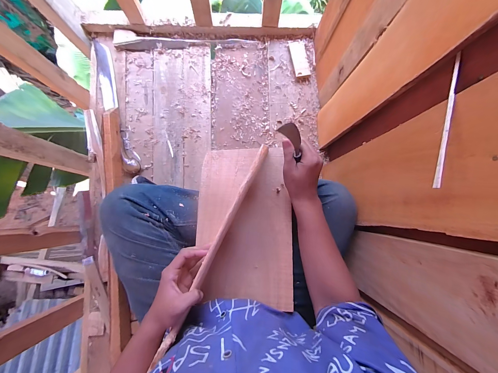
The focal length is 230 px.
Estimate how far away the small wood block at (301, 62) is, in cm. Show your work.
Opposite edges: (295, 41), (304, 78)
True size ≈ 12.1 cm
Apparent size = sqrt((304 - 295)^2 + (78 - 41)^2) = 38 px
Distance = focal length * true size / apparent size = 230 * 12.1 / 38 = 73.2 cm
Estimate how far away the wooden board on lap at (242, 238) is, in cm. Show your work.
Opposite edges: (242, 148), (242, 298)
True size ≈ 31.5 cm
Apparent size = 298 - 148 = 150 px
Distance = focal length * true size / apparent size = 230 * 31.5 / 150 = 48.3 cm
